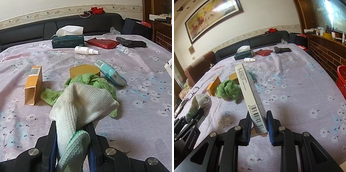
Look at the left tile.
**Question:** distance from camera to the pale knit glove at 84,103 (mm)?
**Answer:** 117 millimetres

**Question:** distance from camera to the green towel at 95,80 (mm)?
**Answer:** 238 millimetres

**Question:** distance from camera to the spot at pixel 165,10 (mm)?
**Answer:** 1186 millimetres

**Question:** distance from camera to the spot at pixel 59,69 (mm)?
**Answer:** 414 millimetres

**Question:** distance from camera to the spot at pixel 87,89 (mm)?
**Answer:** 124 millimetres

